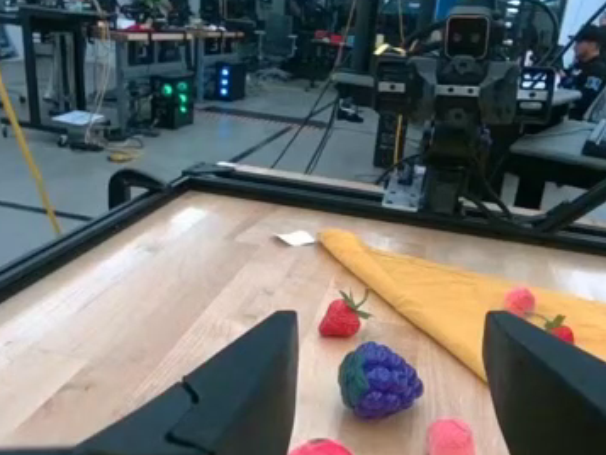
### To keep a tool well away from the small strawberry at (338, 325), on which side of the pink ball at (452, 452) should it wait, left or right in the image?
right

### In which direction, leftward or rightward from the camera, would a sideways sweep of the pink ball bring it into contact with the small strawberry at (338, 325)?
leftward

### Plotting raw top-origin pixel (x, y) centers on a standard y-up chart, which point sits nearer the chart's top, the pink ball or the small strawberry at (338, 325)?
the pink ball

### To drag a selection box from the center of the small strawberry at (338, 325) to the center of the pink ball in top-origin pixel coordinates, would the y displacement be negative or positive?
positive

